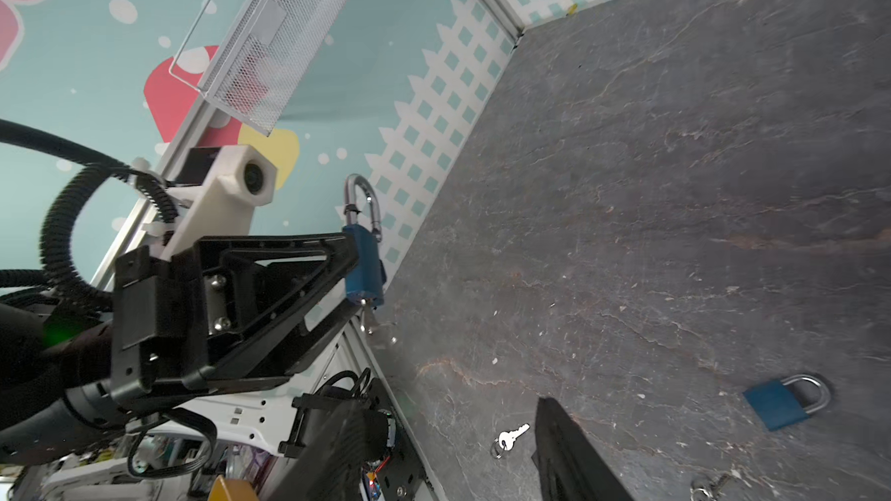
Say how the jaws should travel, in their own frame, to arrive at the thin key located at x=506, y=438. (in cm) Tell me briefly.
6.4 cm to the right, 26.6 cm down and 17.2 cm forward.
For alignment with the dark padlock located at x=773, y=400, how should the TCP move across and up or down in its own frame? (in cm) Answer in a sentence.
The gripper should go 22.2 cm to the right and 11.0 cm down.
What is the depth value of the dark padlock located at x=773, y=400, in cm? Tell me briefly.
I'd estimate 22.8 cm.
